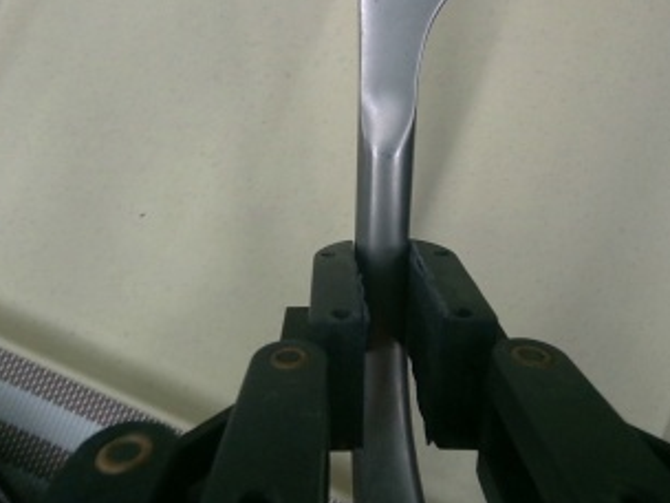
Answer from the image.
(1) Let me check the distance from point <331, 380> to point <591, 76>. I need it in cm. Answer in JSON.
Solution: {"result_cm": 14.1}
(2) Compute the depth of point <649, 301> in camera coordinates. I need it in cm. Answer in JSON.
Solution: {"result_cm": 15.3}
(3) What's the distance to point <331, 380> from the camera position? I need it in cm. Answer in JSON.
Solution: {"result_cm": 7.3}
